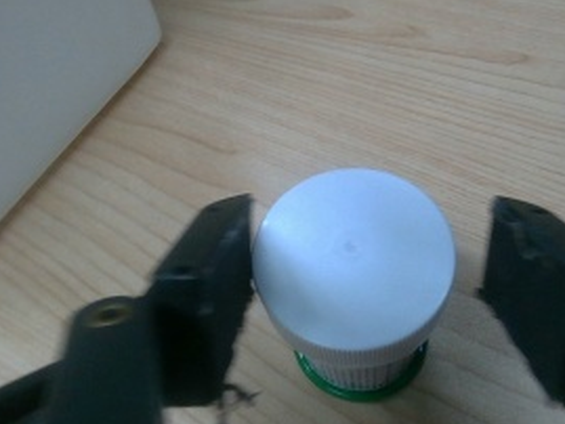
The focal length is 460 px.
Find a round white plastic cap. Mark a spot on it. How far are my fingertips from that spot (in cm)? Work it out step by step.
Where the fingertips would meet: at (361, 236), depth ≈ 11.2 cm
Round white plastic cap: at (353, 248), depth ≈ 9.0 cm
Forward = object depth − fingertip depth = 9.0 − 11.2 = -2.2 cm
Right of the fingertips ≈ -0.3 cm
Down from the fingertips ≈ 0.1 cm
Total distance = √(forward² + right² + down²) = √((-2.2)² + (-0.3)² + 0.1²) = 2.2 cm
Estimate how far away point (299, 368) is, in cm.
13.2
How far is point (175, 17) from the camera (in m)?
0.231
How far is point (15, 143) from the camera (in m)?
0.161
